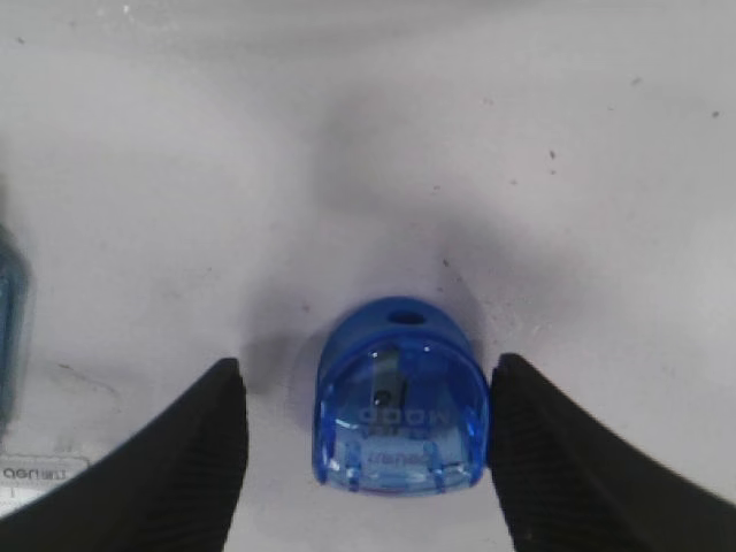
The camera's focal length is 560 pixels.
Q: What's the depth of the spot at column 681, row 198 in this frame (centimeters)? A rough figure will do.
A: around 12cm
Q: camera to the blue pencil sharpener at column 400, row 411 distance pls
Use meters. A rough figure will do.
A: around 0.11m
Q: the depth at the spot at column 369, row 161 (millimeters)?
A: around 117mm
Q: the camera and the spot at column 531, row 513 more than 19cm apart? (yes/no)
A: no
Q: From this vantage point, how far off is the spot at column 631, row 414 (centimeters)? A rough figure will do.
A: around 14cm
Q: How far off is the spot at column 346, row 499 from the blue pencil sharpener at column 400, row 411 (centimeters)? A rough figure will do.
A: around 4cm
